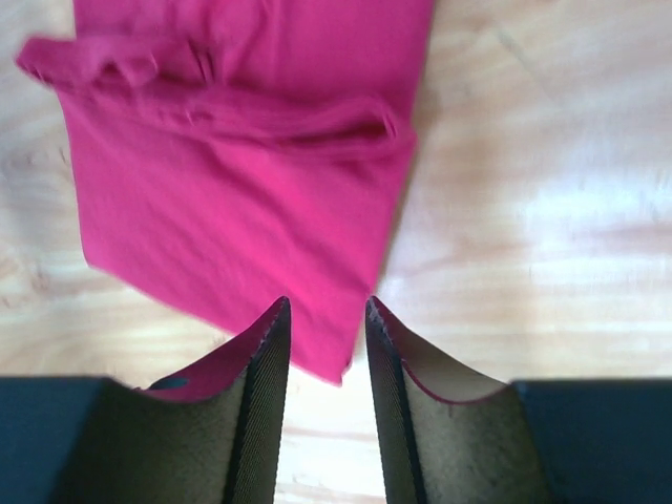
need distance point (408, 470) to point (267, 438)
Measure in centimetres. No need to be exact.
4cm.
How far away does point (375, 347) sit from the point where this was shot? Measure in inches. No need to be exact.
4in.
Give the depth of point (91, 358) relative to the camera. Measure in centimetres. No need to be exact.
39cm.
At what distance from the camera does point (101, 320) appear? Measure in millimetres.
358mm.
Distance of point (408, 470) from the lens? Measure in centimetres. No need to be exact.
7cm.
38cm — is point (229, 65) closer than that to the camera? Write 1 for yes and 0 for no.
1
